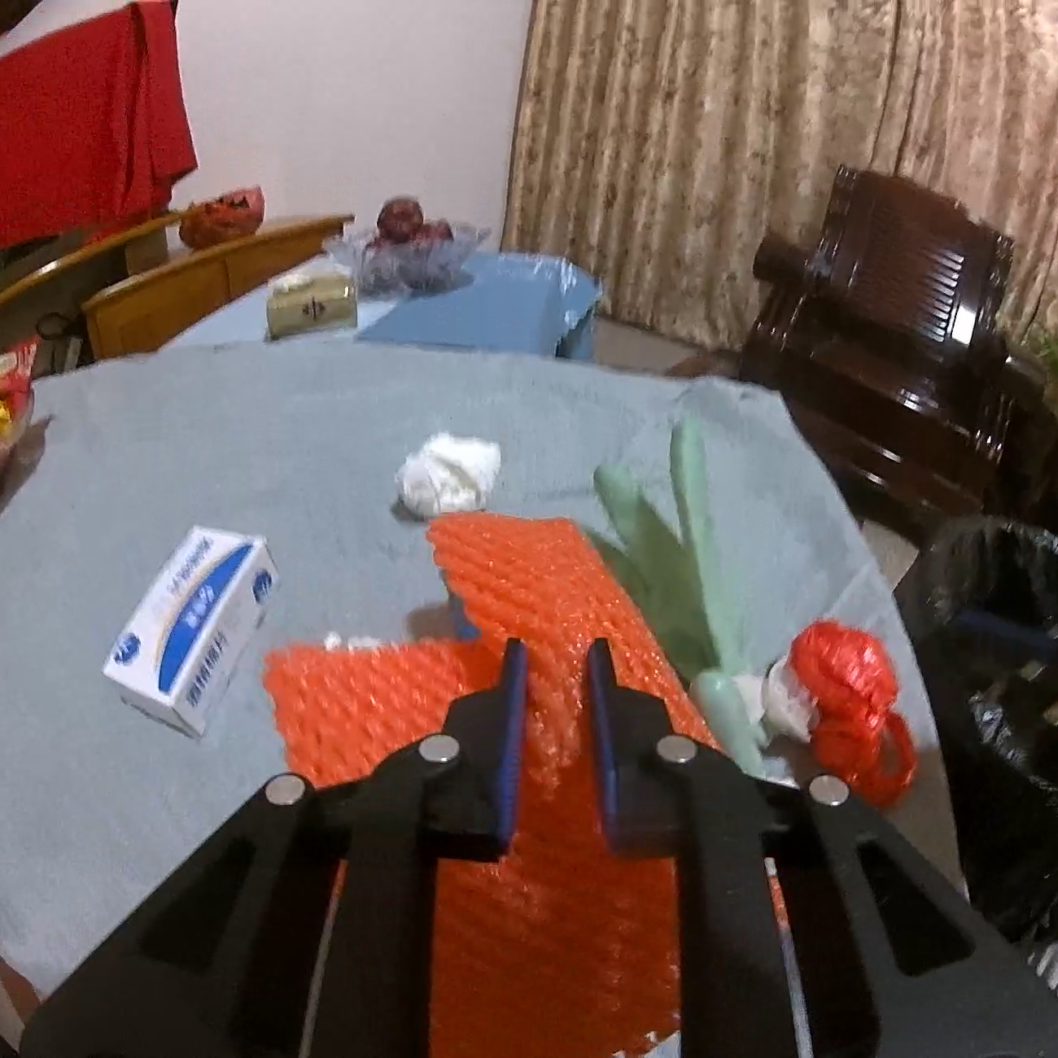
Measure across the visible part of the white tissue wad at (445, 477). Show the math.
Real span: about 5.6 cm
Edges: (399, 469), (494, 487)
Span in the image = sqrt((494 - 399)^2 + (487 - 469)^2) = 97 px
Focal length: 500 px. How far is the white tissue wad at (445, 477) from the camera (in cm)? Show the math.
Distance = focal length * real span / span in the image = 500 * 5.6 / 97 = 28.9 cm
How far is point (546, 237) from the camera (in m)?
2.150
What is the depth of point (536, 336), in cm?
56.7
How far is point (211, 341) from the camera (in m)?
0.523
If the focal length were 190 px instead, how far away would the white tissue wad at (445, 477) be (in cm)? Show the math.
Distance = focal length * real span / span in the image = 190 * 5.6 / 97 = 11.0 cm
